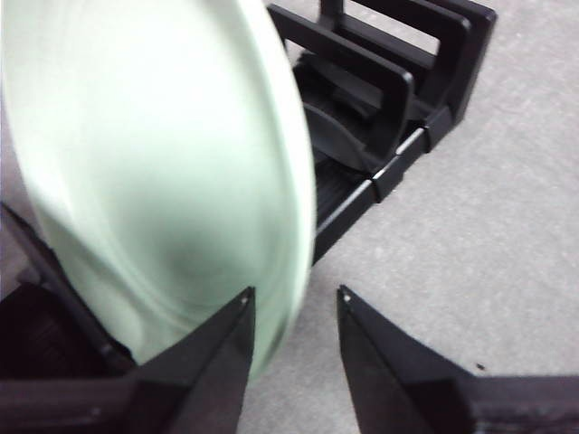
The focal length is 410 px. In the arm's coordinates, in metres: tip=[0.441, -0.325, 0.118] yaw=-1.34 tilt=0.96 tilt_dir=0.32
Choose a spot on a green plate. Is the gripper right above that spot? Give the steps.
Green plate: at (155, 154)
Going straight down, the gripper lands at: (295, 300)
Error right in the image ~ -0.062 m
Error up in the image ~ 0.073 m
Image right, in the arm's axes = (cos(yaw), sin(yaw)) = (cos(-1.34), sin(-1.34)) = (0.229, -0.973)
Image up, in the arm's axes = (-sin(yaw), cos(yaw)) = (0.973, 0.229)
Move = error right * image right + error up * image up = -0.062 * (0.229, -0.973) + 0.073 * (0.973, 0.229) = (0.057, 0.077) m
New position = tip + move = (0.441, -0.325) + (0.057, 0.077) = (0.498, -0.248) m
Distance to move = sqrt(0.057**2 + 0.077**2) = 0.096 m
Lined up (within 0.02 m)? 0.096 >= 0.02, so no
